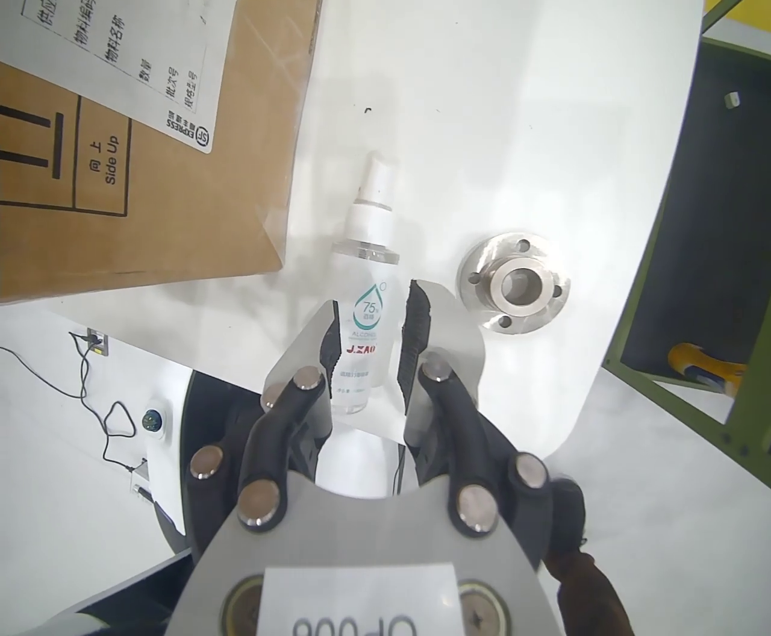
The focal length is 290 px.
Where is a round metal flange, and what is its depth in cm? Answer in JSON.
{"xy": [512, 281], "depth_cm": 15.4}
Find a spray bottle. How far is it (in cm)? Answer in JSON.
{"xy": [362, 261], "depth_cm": 14.7}
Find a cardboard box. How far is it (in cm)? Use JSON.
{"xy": [164, 211], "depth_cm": 10.6}
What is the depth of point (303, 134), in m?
0.179
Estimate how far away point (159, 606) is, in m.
0.503
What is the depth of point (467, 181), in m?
0.161
